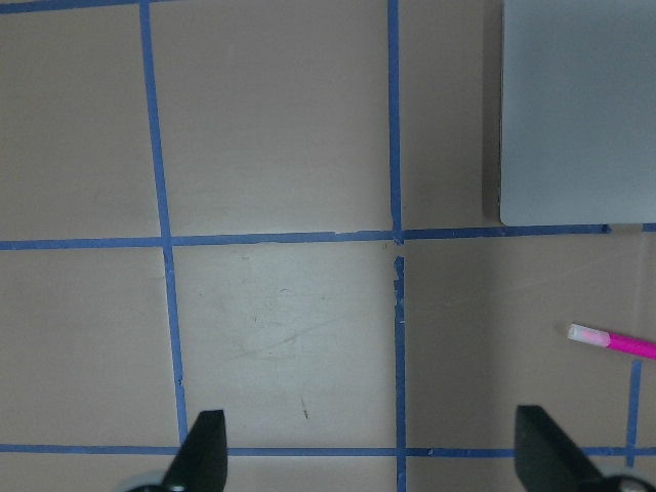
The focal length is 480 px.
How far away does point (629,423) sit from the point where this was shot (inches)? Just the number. 19.5
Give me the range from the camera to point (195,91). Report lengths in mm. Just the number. 470
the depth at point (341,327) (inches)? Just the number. 19.7
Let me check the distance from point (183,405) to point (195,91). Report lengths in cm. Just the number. 33.5
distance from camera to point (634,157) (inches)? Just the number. 17.5
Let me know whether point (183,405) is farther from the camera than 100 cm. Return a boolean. false
